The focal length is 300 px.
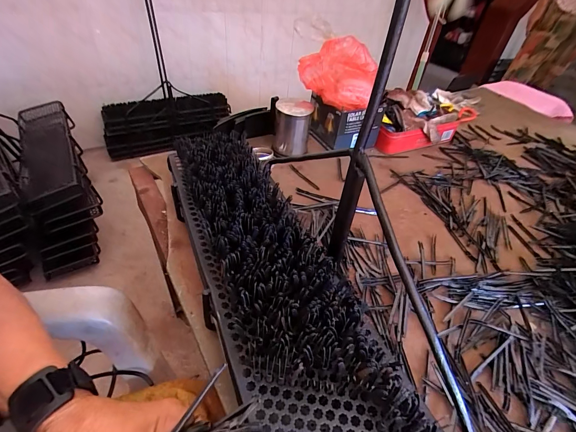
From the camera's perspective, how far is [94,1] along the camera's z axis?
1.11 m

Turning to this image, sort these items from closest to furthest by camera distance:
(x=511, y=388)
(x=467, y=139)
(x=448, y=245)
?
1. (x=511, y=388)
2. (x=448, y=245)
3. (x=467, y=139)

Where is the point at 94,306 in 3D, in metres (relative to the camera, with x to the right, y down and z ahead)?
(-0.204, 0.096, 0.321)

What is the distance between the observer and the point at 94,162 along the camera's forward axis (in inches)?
55.01

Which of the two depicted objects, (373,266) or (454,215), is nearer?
(373,266)

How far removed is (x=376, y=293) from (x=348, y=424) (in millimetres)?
219

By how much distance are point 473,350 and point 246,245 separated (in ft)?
1.09

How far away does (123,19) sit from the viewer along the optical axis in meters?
1.15

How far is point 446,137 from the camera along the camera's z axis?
0.80 m

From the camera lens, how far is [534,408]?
35.4cm

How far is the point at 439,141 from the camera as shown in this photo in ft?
2.60

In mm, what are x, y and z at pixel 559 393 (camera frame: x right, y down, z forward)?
(328, 215, 368)

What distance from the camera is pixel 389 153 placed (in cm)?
76.3

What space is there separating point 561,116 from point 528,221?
42.20 inches

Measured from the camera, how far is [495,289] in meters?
0.47

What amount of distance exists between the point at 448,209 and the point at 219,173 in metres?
0.45

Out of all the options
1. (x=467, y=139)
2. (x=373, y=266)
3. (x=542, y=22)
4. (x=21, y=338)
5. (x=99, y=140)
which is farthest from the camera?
(x=542, y=22)

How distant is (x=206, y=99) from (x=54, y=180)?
0.78 m

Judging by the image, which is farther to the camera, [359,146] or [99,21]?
[99,21]

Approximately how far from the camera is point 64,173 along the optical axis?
3.583 feet

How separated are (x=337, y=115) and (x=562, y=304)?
0.51m

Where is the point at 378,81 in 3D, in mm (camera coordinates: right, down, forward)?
(70, -105, 237)

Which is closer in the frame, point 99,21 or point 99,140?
point 99,21
